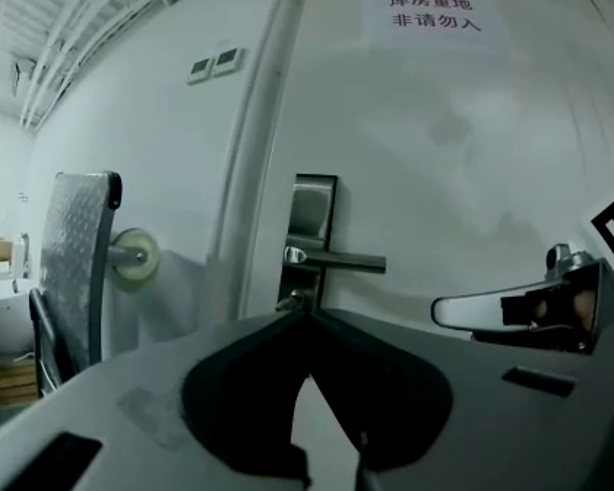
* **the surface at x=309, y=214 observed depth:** 333 millimeters.
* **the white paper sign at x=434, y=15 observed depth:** 254 millimeters.
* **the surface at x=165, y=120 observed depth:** 523 millimeters.
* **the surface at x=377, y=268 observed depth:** 251 millimeters.
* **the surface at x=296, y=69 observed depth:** 352 millimeters.
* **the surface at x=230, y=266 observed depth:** 398 millimeters.
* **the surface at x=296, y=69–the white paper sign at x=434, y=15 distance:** 317 millimeters.
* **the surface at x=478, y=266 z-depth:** 268 millimeters.
